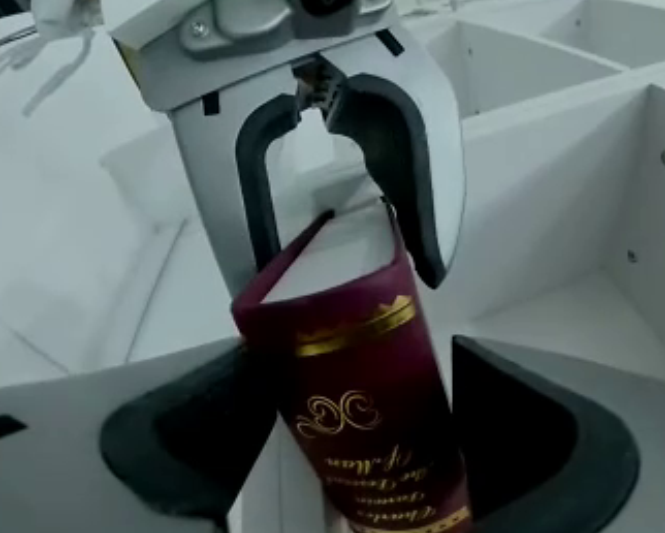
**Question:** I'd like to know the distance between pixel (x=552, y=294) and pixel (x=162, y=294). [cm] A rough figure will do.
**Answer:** About 67 cm apart.

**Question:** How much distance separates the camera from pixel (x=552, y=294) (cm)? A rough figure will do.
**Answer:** Close to 33 cm.

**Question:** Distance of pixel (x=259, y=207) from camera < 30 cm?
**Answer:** Yes.

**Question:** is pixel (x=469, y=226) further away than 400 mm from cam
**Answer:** No.

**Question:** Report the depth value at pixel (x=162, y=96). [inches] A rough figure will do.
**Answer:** I'd say 4 in.

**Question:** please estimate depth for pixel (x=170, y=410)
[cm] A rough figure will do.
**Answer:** Approximately 4 cm.

